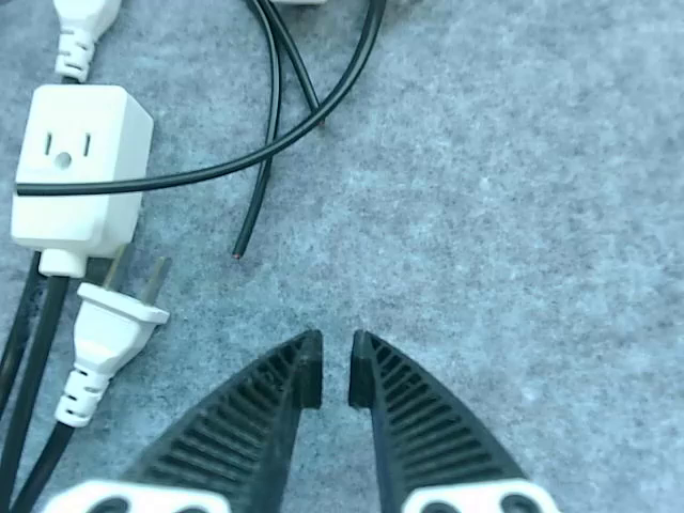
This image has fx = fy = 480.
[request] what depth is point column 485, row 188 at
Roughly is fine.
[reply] about 142 mm
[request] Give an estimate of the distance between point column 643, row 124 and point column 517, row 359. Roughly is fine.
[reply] about 79 mm
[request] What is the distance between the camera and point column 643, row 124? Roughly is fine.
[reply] about 142 mm
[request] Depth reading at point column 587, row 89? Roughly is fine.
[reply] about 145 mm
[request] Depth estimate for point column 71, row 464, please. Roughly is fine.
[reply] about 137 mm
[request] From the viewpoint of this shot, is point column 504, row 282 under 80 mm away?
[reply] no
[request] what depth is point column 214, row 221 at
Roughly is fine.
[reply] about 147 mm
